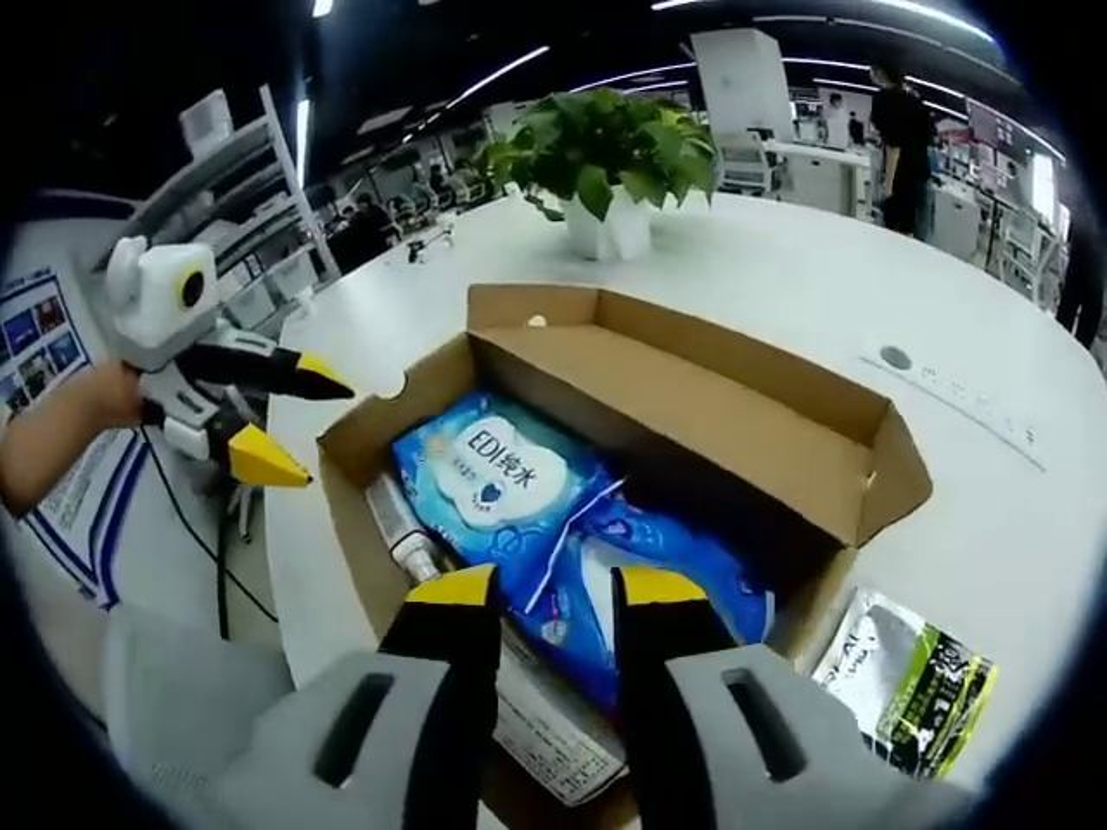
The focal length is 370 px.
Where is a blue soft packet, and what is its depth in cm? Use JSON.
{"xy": [493, 479], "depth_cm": 23.5}
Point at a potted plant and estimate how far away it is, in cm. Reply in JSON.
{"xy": [609, 151], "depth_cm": 40.7}
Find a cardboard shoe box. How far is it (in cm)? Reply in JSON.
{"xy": [774, 453], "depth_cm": 15.9}
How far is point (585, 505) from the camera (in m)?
0.188
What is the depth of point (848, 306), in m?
0.328
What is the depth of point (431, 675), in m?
0.054
